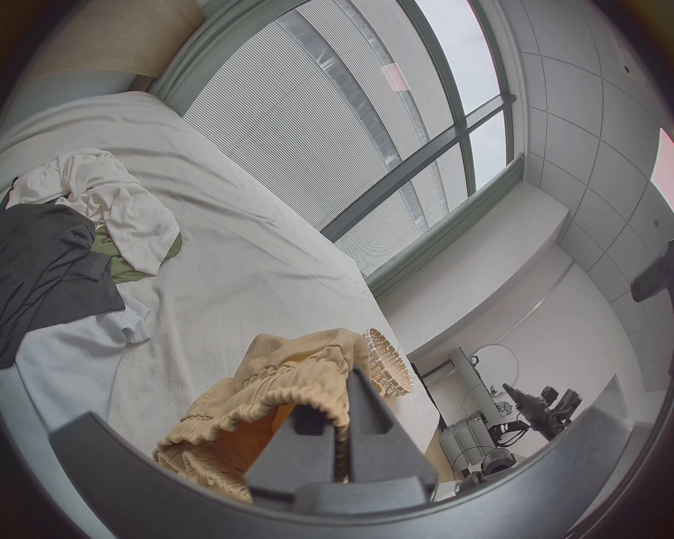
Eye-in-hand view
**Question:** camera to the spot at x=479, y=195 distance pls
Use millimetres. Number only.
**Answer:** 1600

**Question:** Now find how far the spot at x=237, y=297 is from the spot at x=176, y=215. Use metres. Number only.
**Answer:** 0.243

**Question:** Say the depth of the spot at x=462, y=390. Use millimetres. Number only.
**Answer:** 1778

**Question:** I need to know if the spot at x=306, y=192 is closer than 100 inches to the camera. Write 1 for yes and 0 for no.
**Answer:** 1

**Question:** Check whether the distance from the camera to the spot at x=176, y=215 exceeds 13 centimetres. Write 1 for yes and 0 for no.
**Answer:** 1

